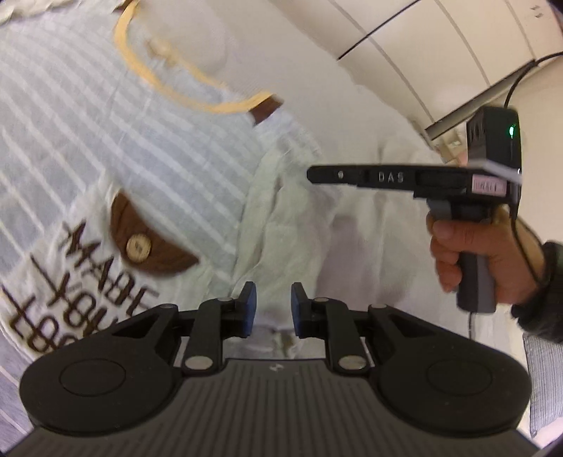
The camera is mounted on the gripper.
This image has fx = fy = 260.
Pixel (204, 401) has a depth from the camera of 47 mm.
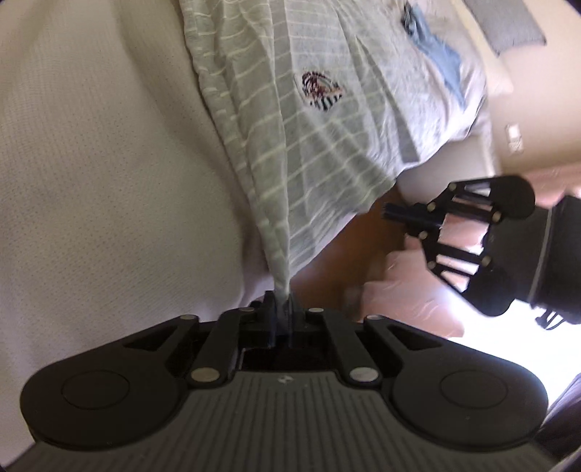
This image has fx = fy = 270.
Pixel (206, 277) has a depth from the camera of 147 mm.
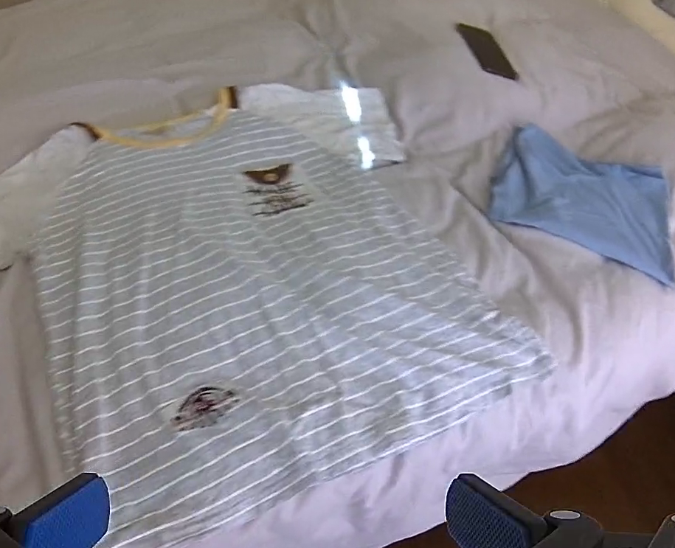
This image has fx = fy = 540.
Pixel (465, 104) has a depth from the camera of 870 mm.
